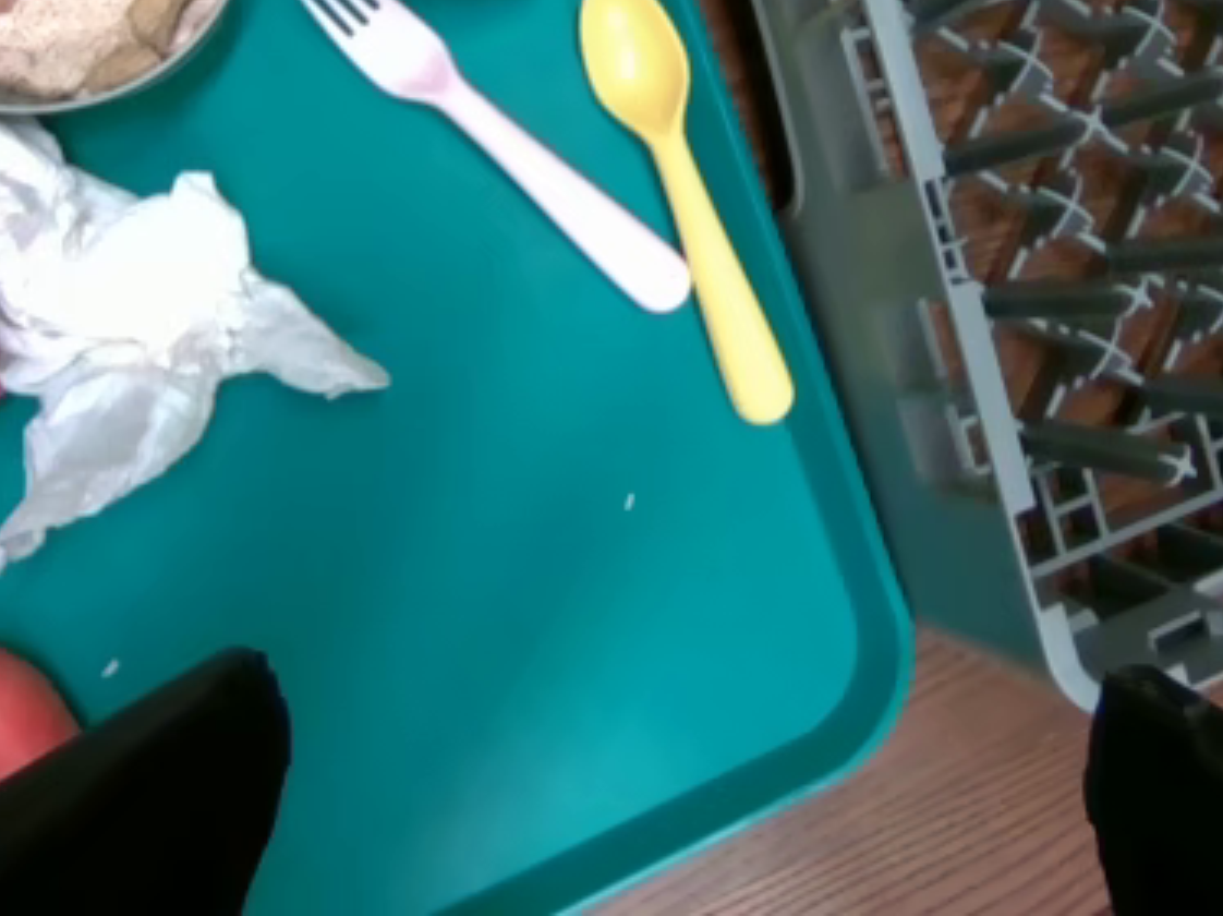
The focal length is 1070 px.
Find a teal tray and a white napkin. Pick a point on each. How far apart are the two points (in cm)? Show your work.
Teal tray: at (590, 665), depth ~ 36.3 cm
White napkin: at (145, 315), depth ~ 30.5 cm
Difference across the image ~ 17.1 cm
Depth difference = 36.3 - 30.5 = 5.8 cm
Total distance = sqrt(difference across the image**2 + depth difference**2) = sqrt(17.1**2 + 5.8**2) = 18.1 cm
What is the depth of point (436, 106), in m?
0.34
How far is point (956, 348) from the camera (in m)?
0.29
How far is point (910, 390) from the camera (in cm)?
32.5
